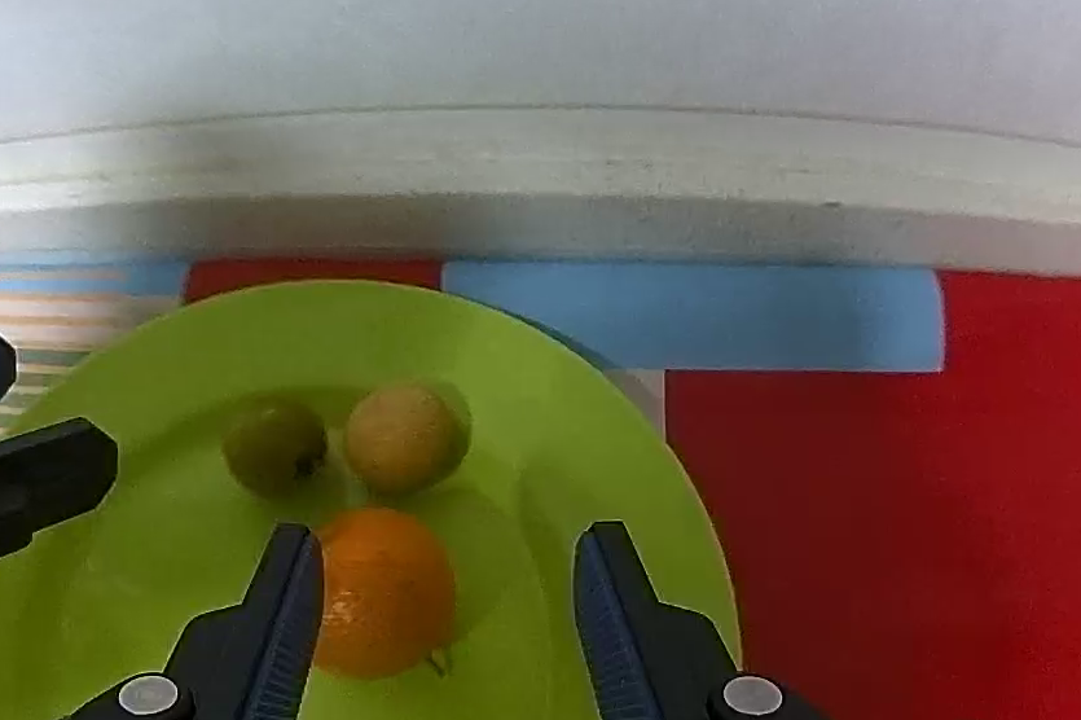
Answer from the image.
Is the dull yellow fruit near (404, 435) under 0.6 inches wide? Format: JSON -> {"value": false}
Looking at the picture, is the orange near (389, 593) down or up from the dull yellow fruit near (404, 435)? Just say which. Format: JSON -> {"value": "down"}
